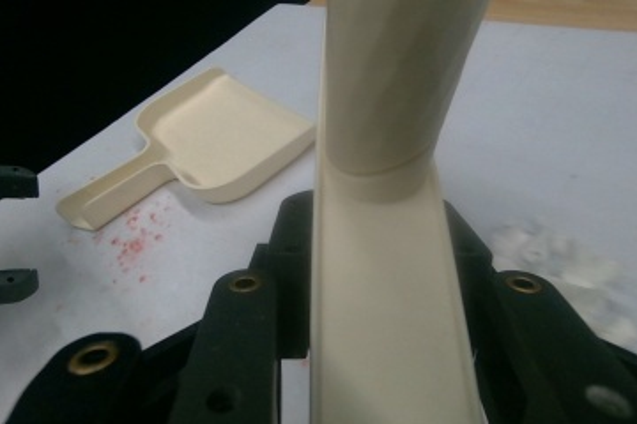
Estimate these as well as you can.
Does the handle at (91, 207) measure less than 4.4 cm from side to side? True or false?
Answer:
true
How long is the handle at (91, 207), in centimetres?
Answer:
8.3
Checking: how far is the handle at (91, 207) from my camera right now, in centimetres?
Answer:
27.3
